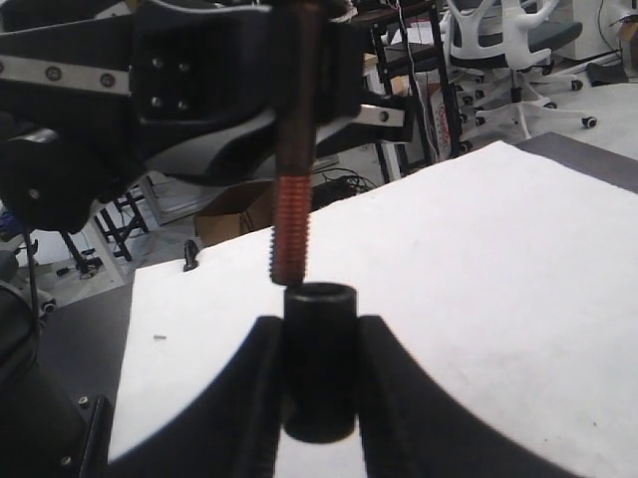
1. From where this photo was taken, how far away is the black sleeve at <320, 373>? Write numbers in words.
Eleven centimetres.
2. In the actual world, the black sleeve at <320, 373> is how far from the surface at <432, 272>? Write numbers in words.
Forty-three centimetres.
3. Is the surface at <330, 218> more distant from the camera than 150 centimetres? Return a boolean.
False
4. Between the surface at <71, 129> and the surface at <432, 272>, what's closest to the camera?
The surface at <71, 129>.
